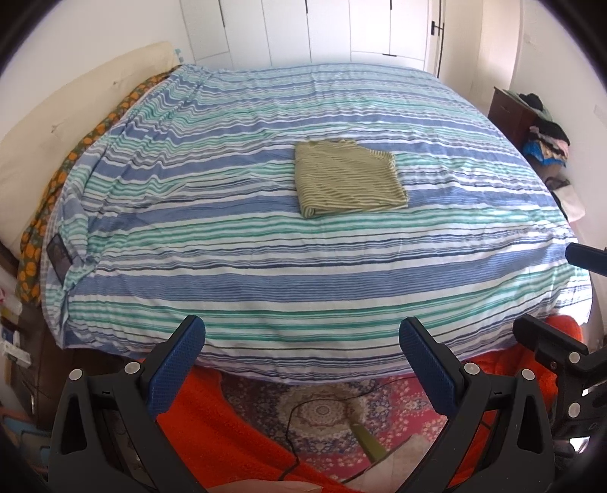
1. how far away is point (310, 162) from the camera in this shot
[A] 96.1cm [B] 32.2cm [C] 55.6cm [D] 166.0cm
C
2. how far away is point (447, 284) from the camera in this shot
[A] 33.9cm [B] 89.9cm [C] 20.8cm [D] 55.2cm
A
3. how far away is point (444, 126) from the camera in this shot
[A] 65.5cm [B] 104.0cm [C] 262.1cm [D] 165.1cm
A
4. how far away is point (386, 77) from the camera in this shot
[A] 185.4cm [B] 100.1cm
B
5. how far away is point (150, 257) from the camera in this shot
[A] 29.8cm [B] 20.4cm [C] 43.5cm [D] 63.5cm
C
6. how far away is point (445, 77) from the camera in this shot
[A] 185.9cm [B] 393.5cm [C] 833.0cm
A
